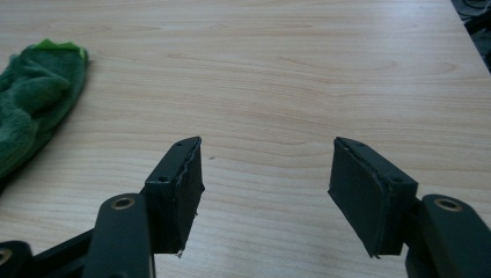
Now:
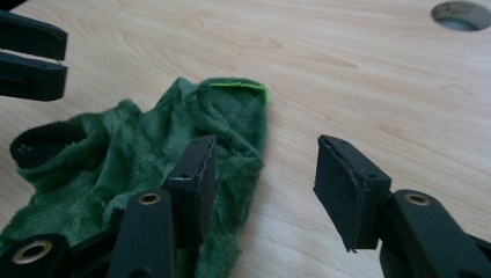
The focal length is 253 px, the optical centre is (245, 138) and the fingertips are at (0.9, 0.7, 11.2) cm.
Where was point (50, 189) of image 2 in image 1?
out of view
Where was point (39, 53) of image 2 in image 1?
out of view
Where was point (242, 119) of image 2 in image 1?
[61, 68]
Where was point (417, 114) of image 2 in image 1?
[192, 43]
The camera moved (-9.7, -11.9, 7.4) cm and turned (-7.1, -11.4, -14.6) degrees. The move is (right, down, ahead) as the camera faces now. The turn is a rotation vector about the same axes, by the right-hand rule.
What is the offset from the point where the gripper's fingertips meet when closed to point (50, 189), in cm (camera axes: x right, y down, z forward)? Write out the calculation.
Same point in image 1: out of view, so can't triangulate
Depth by eye ≈ 15.9 cm
Right of the camera = (x − centre x) × depth ÷ focal length = (50 − 245) × 15.9 ÷ 253 = -12.3 cm
Down from the camera = (y − centre y) × depth ÷ focal length = (189 − 138) × 15.9 ÷ 253 = 3.2 cm
From the fingertips = (right, down, depth) − fingertips = (-12.3, 3.2, 15.9) − (0.9, 0.7, 11.2) = (-13.2, 2.5, 4.7) cm
Is that point where the fingertips would close? no
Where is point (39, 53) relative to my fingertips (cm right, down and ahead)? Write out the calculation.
Same point in image 1: out of view, so can't triangulate
Depth by eye ≈ 17.3 cm
Right of the camera = (x − centre x) × depth ÷ focal length = (39 − 245) × 17.3 ÷ 253 = -14.1 cm
Down from the camera = (y − centre y) × depth ÷ focal length = (53 − 138) × 17.3 ÷ 253 = -5.8 cm
From the fingertips = (right, down, depth) − fingertips = (-14.1, -5.8, 17.3) − (0.9, 0.7, 11.2) = (-15.0, -6.5, 6.1) cm
Is that point where the fingertips would close? no
